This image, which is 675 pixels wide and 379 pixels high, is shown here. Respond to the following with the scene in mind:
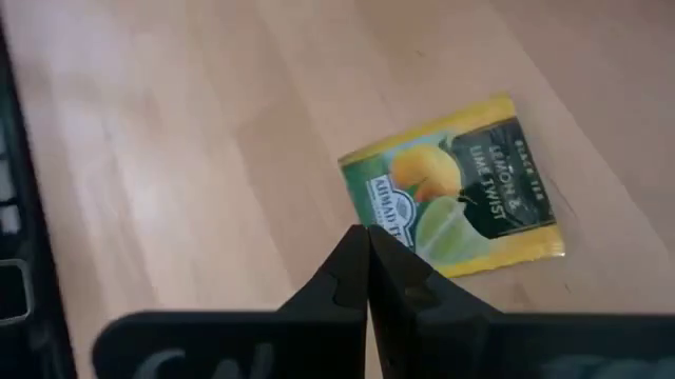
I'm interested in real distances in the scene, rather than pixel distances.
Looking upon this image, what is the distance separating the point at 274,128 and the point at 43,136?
9.00 inches

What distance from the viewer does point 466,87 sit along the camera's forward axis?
14.5 centimetres

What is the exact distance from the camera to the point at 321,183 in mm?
170

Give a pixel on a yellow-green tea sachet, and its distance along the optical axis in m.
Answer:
(454,200), 0.138 m

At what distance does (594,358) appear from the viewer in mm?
36

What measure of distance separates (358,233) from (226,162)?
12.3 centimetres

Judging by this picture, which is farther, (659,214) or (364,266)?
(659,214)

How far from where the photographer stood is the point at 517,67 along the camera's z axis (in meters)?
0.138

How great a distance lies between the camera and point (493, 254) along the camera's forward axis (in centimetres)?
13.2

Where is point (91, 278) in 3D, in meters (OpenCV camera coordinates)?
(-0.172, 0.063, 0.239)

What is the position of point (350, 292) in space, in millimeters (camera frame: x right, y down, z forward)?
(3, 19, 65)

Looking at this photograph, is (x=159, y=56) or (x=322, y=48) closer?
(x=322, y=48)

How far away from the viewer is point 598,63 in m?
0.126

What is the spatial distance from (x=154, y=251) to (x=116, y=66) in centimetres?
13.9

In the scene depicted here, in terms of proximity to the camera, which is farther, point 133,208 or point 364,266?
point 133,208

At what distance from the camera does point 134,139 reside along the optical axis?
23.1cm

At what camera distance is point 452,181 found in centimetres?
13.9

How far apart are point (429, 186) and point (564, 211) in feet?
0.164
